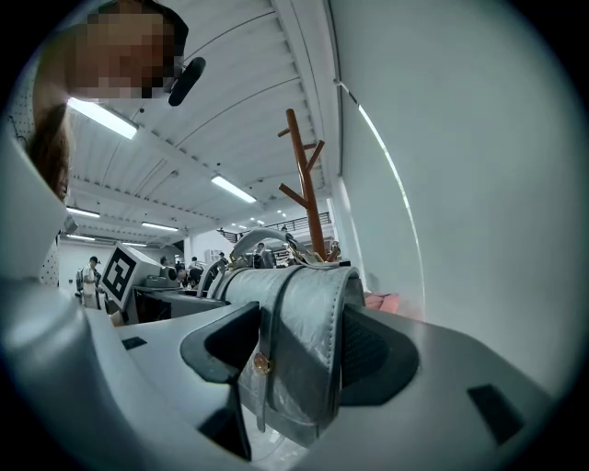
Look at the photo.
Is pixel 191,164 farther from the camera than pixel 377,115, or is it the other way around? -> pixel 191,164
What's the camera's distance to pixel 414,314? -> 64.7 centimeters
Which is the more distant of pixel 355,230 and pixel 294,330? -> pixel 355,230
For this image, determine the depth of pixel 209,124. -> 131.2 centimeters
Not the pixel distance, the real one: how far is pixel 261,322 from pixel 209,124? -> 218.5 centimeters
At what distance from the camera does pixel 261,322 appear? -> 9.0 centimeters
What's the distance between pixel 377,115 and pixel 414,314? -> 124.4 centimeters
